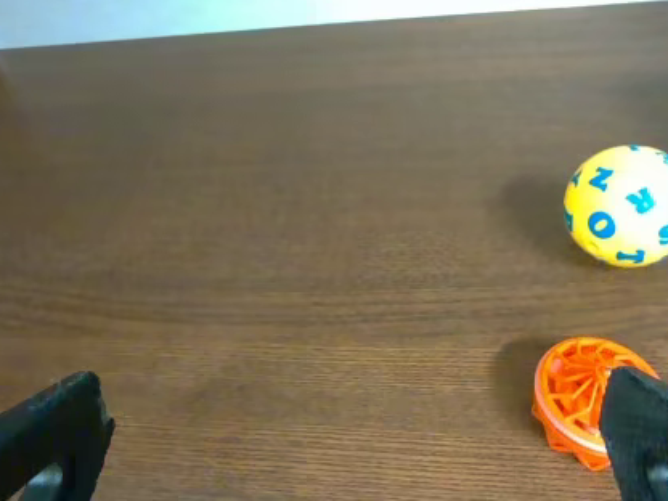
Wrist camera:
Question: How far do I need to slide sideways to line up with the yellow ball (centimetres)? Tell me briefly.
Answer: Probably 13.3 cm to the right.

Question: How far do I need to slide sideways to line up with the orange toy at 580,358 (centimetres)? Tell me briefly.
Answer: Probably 9.6 cm to the right.

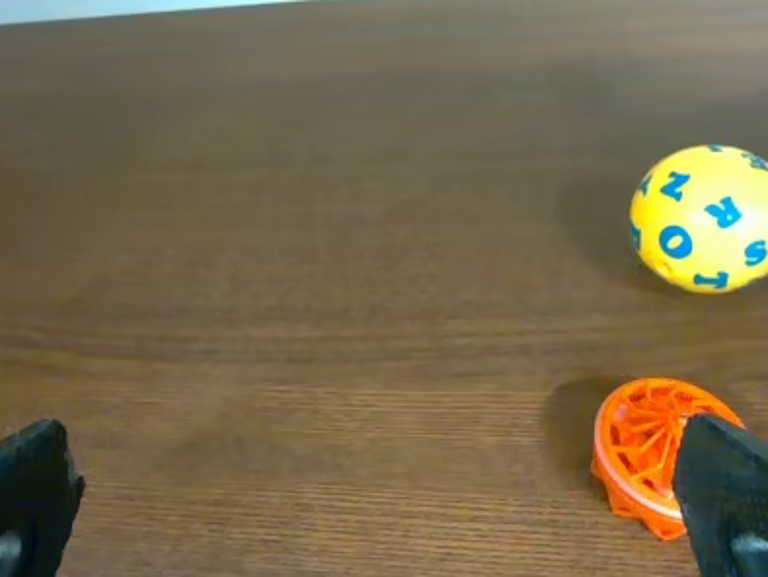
Question: How far do I need to slide sideways to line up with the yellow ball (centimetres)? Tell me briefly.
Answer: Probably 13.3 cm to the right.

Question: How far do I need to slide sideways to line up with the orange toy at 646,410 (centimetres)? Tell me briefly.
Answer: Probably 9.4 cm to the right.

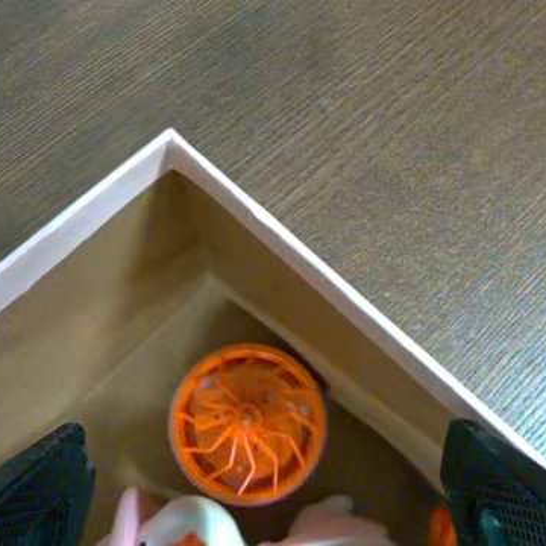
Question: How far do I need to slide sideways to line up with the orange wheel at 247,419 (centimetres)? Tell me briefly.
Answer: Probably 0.7 cm to the left.

